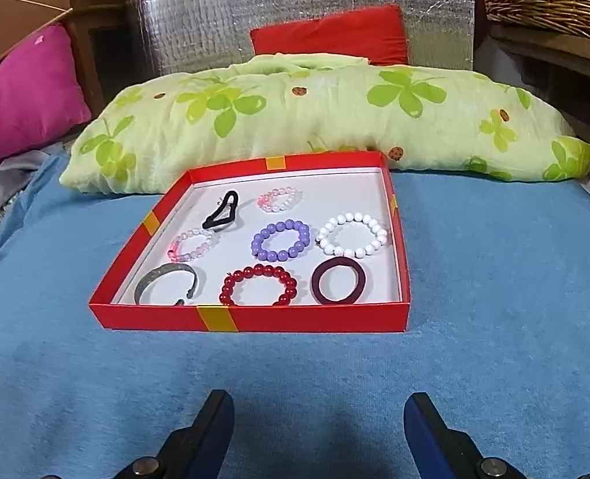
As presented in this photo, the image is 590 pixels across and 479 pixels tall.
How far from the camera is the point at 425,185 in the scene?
16.51 inches

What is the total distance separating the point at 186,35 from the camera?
94.6 cm

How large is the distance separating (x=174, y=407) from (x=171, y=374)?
1.14 inches

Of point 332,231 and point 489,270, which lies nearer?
point 489,270

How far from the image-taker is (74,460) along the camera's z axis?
183 mm

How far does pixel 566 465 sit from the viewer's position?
0.133 metres

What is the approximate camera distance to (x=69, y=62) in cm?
72.8

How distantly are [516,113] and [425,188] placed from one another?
0.202m

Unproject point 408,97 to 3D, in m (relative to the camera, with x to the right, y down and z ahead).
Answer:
(0.139, -0.187, 0.414)

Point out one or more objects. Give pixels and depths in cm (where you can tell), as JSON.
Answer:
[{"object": "white bead bracelet", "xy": [354, 234]}, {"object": "purple bead bracelet", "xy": [281, 240]}, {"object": "dark maroon band", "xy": [338, 282]}, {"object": "shallow red tray", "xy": [252, 318], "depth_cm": 25.0}, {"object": "red bead bracelet", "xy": [259, 287]}, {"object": "silver bangle", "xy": [167, 283]}]

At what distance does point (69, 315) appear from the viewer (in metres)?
0.311

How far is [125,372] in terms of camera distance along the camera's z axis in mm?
243

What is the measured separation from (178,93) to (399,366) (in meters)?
0.504

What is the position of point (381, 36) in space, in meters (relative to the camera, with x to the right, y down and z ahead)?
(0.213, -0.549, 0.815)

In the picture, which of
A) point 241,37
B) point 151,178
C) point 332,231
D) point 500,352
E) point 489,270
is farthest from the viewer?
point 241,37

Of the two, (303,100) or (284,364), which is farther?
(303,100)

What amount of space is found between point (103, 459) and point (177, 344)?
109mm

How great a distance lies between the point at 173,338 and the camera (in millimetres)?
266
